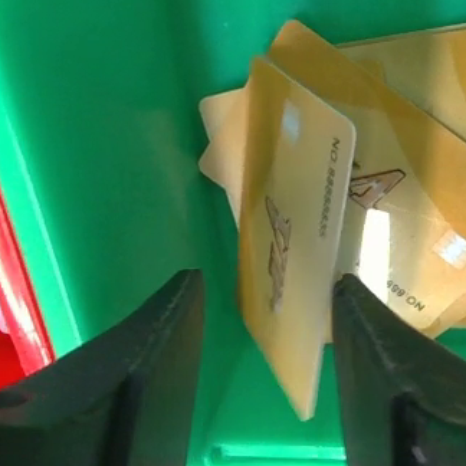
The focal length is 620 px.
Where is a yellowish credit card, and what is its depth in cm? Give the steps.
Position in the image: (298, 133)
Endpoints: (286, 395), (302, 86)
Apparent size = sqrt((302 - 286)**2 + (395 - 86)**2) = 309 px
Physical size ~ 9.0 cm
Distance = focal length * physical size / apparent size = 620 * 9.0 / 309 = 18.1 cm
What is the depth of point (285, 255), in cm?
17.9
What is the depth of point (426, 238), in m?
0.179
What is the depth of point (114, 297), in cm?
16.1
